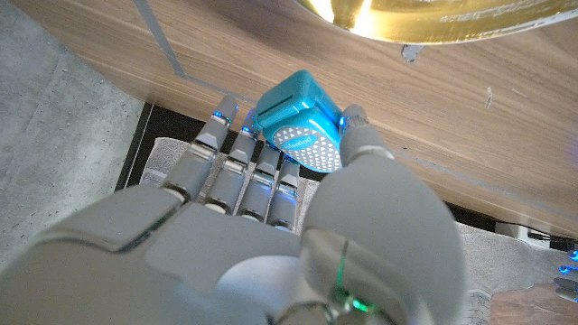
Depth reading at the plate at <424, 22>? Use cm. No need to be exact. 14
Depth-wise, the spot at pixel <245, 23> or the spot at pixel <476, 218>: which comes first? spot at pixel <245, 23>
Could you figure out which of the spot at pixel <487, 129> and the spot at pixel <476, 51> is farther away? spot at pixel <487, 129>
